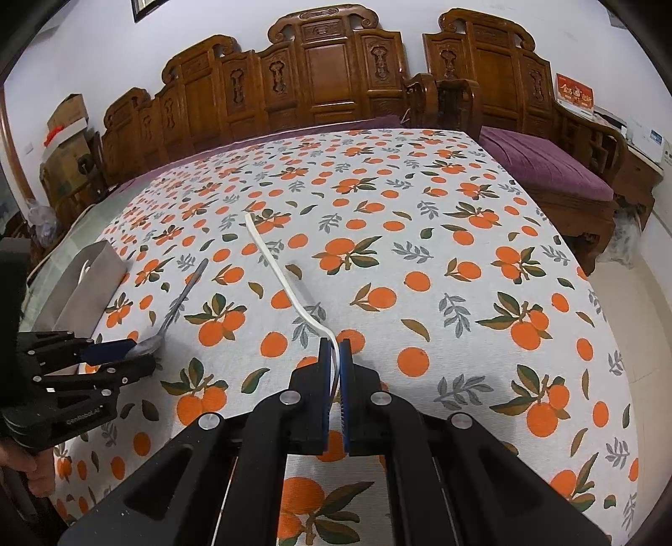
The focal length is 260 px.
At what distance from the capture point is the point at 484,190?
0.947 ft

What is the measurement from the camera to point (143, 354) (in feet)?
0.541

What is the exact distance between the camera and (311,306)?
0.654 feet

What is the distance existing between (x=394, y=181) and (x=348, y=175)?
6.9 centimetres

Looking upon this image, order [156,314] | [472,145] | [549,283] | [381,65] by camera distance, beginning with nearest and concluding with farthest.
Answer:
[549,283] < [156,314] < [472,145] < [381,65]

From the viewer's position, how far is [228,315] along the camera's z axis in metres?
0.205

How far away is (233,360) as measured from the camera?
0.574ft

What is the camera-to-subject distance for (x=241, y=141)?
1.060 meters

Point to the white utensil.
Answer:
[281,272]

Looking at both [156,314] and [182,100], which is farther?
[182,100]

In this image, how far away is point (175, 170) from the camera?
1.928 feet

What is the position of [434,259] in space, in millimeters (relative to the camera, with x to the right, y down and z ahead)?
(88, -21, 216)

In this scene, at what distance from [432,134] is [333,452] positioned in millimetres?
578

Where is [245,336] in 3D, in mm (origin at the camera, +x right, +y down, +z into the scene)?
(-68, 41, 189)

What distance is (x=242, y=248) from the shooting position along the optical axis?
0.872ft

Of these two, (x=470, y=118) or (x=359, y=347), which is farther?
(x=470, y=118)

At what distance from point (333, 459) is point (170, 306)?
20.7 cm

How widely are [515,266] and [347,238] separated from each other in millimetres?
164
